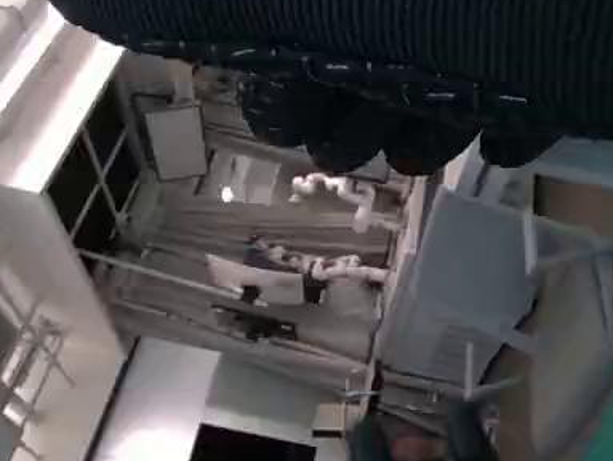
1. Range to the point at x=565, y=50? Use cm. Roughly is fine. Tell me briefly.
The camera sees the point at x=565, y=50 at a depth of 7 centimetres.
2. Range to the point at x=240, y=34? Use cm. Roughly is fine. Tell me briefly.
The camera sees the point at x=240, y=34 at a depth of 8 centimetres.
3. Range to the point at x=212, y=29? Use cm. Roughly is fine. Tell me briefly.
The camera sees the point at x=212, y=29 at a depth of 8 centimetres.
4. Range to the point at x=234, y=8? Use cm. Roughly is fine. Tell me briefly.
The camera sees the point at x=234, y=8 at a depth of 8 centimetres.
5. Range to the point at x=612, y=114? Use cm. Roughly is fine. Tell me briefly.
The camera sees the point at x=612, y=114 at a depth of 7 centimetres.
